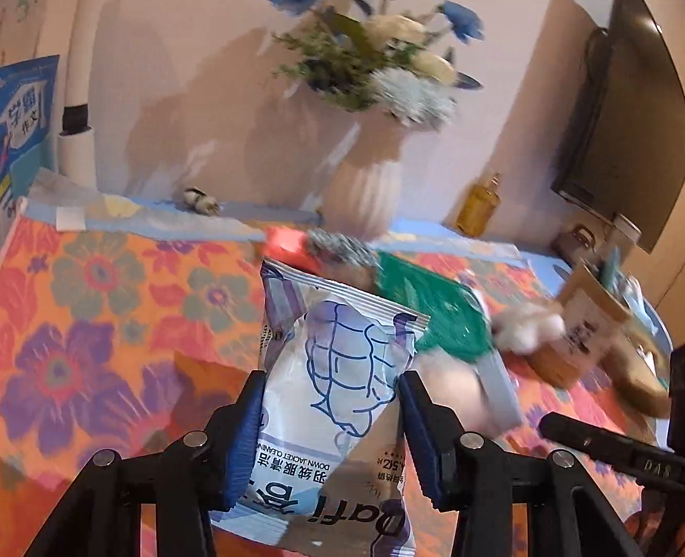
the point at column 556, row 238 vs the point at column 119, row 400 closest: the point at column 119, row 400
the point at column 482, row 119 distance to camera: 17.7 inches
depth of the point at column 426, row 539: 5.7 inches
